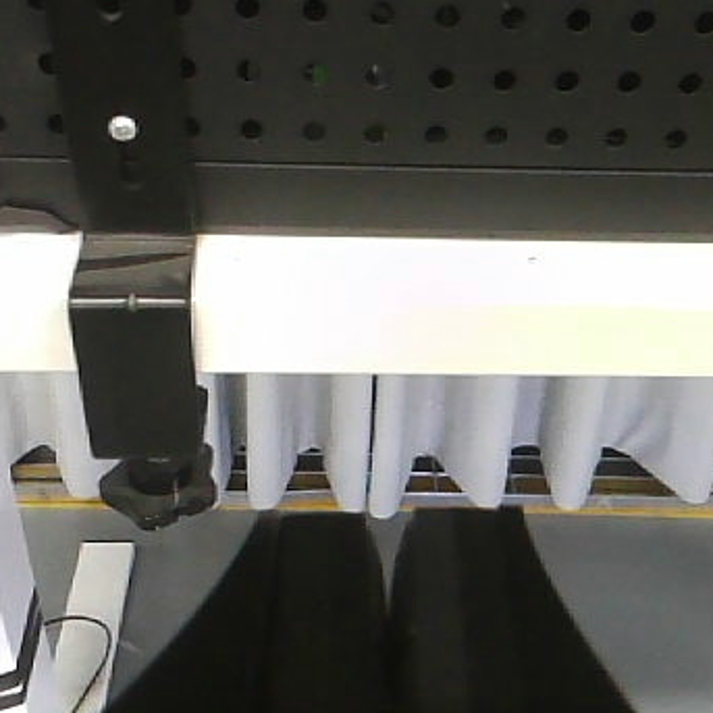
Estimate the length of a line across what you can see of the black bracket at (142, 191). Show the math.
True size: about 2.9 cm
Opposite edges: (81, 198), (193, 186)
Apparent size = sqrt((193 - 81)^2 + (198 - 186)^2) = 113 px
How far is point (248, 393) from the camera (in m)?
1.17
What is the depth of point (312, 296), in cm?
26.8
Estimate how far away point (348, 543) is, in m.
0.10
